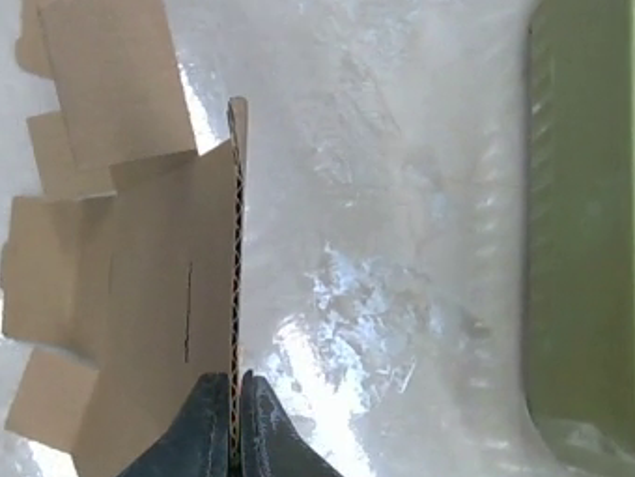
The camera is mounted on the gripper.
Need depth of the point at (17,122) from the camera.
45.3 centimetres
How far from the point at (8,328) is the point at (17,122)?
13.1 centimetres
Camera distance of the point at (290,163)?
47.3 centimetres
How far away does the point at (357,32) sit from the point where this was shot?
49.6 centimetres
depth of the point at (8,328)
41.7 centimetres
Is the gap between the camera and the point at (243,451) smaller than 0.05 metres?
No
